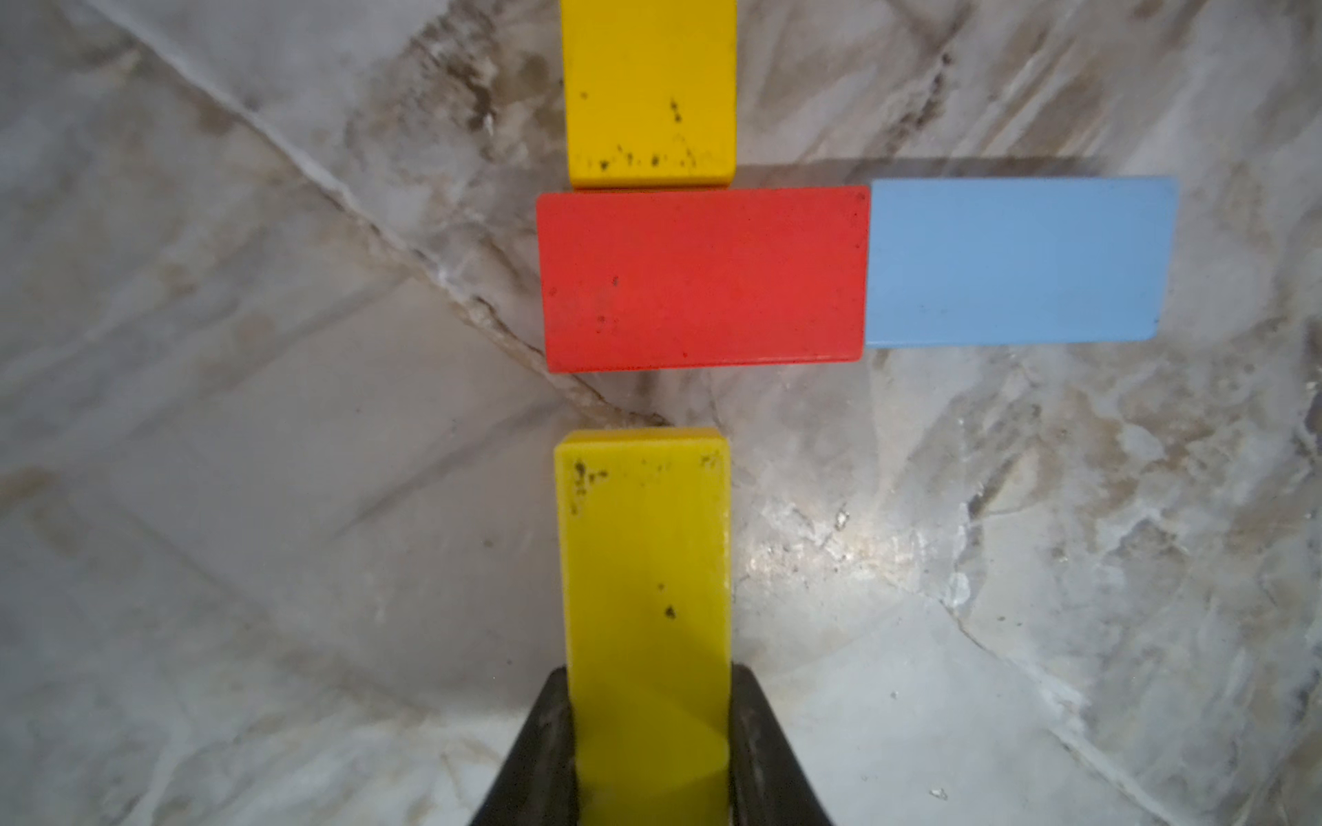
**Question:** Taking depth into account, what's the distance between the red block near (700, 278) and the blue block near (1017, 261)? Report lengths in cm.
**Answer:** 6.1

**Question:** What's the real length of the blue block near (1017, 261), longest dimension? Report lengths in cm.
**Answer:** 6.0

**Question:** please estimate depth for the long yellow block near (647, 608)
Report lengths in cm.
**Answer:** 7.7

